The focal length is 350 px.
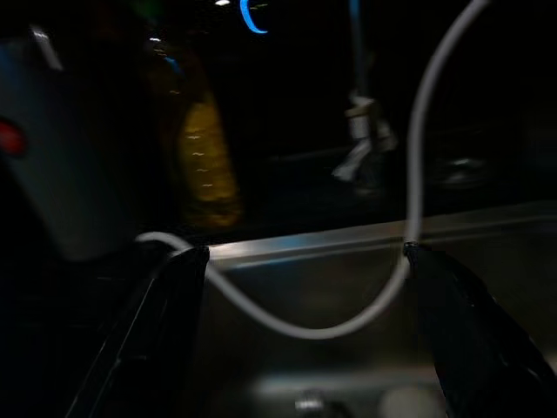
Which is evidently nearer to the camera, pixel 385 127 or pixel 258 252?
pixel 385 127

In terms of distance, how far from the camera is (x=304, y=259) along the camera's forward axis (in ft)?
1.311

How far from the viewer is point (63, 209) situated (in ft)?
1.297

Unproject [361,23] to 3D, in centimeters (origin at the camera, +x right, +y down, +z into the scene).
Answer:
(8.5, -17.9, 35.3)

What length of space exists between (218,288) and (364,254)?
0.169 meters

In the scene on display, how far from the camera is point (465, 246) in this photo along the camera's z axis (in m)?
0.371

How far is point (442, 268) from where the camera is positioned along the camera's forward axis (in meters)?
0.088

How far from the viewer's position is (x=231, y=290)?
1.286 ft

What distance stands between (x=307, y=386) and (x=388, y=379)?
0.322ft

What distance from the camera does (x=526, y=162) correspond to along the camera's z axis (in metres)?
0.409

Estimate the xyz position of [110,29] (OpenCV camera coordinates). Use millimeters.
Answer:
(-183, -189, 385)

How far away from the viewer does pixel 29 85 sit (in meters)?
0.348

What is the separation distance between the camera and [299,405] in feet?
1.387

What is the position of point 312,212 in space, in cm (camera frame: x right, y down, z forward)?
(4.3, 1.2, 42.9)

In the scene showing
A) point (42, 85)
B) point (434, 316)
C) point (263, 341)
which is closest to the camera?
point (434, 316)

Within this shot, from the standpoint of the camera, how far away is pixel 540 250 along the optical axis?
0.359m

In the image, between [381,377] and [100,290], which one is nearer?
[100,290]

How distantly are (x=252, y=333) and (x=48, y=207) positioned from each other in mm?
275

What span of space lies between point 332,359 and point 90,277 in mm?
298

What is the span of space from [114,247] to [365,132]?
1.045 ft

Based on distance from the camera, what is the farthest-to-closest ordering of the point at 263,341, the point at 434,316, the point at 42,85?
the point at 263,341
the point at 42,85
the point at 434,316

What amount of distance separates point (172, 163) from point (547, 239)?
16.73 inches

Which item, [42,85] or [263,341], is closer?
[42,85]
